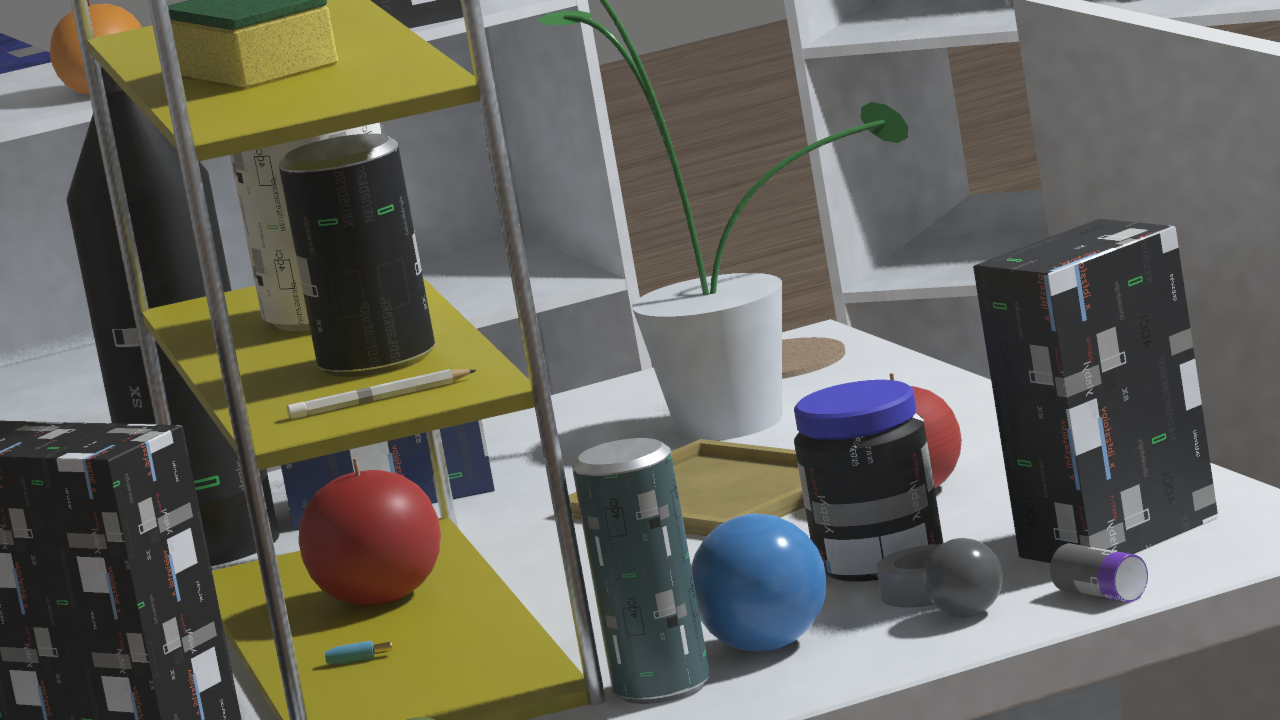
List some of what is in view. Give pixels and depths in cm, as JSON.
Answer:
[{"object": "ball", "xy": [758, 582], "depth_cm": 266.7}, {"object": "pencil", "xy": [375, 393], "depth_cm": 266.5}]

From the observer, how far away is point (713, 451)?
309.5 centimetres

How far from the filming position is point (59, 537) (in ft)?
8.222

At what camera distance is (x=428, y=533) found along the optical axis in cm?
286.8

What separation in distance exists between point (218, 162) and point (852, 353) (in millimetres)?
1118

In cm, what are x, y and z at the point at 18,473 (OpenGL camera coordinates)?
(-31.2, -5.7, -250.9)

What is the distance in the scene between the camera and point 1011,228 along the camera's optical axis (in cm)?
435.7

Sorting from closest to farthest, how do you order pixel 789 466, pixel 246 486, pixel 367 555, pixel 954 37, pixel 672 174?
pixel 246 486, pixel 367 555, pixel 789 466, pixel 954 37, pixel 672 174

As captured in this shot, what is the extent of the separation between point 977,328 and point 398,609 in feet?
5.598

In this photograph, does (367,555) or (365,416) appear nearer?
(365,416)

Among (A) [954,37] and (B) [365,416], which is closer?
(B) [365,416]

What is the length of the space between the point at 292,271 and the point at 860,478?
34.5 cm

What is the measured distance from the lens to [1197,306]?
3274mm

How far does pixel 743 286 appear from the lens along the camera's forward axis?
10.347ft

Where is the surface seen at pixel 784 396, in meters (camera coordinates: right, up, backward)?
(0.093, -0.023, -3.216)

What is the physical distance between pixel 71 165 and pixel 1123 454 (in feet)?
5.488

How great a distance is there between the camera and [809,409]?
279.3 centimetres

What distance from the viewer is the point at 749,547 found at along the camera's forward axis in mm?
2673
